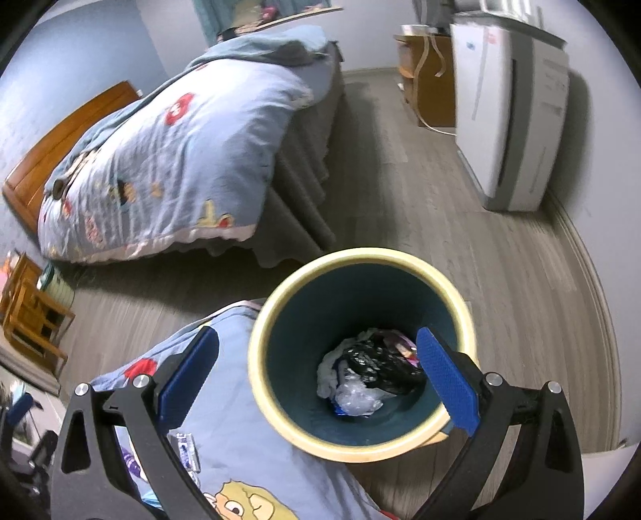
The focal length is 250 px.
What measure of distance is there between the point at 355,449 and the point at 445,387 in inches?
6.74

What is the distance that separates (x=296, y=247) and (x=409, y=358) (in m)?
0.314

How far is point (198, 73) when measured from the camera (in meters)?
0.366

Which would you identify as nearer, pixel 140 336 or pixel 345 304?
pixel 345 304

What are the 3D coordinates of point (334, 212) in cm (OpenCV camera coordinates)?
(5.6, -16.2, 78.5)

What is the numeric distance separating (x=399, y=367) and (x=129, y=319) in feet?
3.092

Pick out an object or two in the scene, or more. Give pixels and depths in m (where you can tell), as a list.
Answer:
- yellow-rimmed bin (461, 304): 0.242 m
- white appliance (509, 112)
- bed (172, 160): 0.349 m

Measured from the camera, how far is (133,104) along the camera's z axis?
3.318ft

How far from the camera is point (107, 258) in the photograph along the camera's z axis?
68.8cm

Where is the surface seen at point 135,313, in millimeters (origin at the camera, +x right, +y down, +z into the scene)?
(-697, 195, 739)

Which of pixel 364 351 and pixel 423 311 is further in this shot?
pixel 364 351

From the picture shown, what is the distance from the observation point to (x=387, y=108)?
128.7cm

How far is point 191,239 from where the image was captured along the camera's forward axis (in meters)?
0.377

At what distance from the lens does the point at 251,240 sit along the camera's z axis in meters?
0.487

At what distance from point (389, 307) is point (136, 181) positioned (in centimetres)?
60.0

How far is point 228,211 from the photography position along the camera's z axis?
29.1cm

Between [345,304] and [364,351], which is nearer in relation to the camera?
[364,351]

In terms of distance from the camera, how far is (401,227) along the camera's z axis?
678 mm
